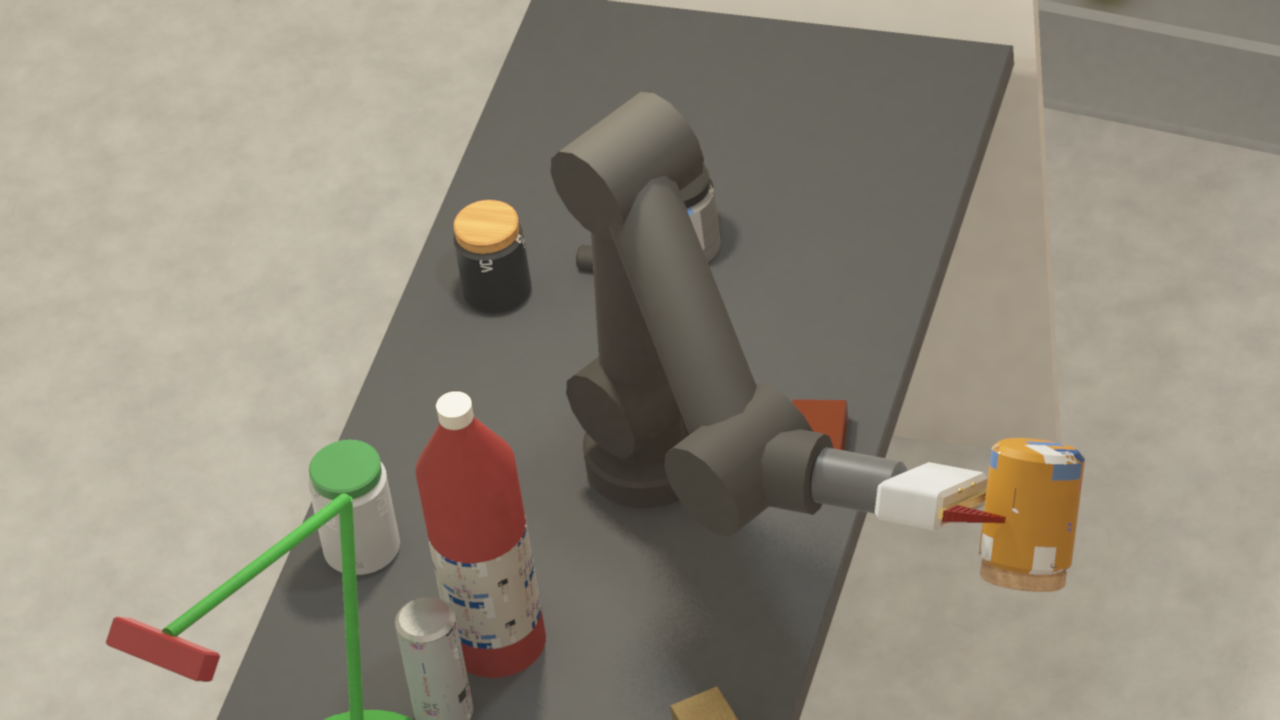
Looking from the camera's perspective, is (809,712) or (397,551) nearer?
(397,551)

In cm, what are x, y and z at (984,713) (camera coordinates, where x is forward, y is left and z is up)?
(493.1, -36.9, -37.8)

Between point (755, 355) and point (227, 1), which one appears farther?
point (227, 1)

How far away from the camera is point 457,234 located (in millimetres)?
4421

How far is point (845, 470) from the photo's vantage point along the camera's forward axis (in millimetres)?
3883

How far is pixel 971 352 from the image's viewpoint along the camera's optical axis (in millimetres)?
5094

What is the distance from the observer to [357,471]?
418.7cm

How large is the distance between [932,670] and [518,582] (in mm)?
1004

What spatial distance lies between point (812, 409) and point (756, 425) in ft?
1.33

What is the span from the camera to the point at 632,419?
4.19 metres

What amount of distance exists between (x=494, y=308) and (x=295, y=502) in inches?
33.53

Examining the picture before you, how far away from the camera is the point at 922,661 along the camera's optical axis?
4990 millimetres

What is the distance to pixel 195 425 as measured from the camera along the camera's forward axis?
5.35m

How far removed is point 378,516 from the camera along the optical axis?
4.21 m

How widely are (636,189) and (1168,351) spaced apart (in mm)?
1450

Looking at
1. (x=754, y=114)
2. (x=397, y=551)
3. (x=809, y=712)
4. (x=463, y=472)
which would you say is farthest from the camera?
(x=809, y=712)

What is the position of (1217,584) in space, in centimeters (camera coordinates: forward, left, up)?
(502.5, -63.0, -24.5)
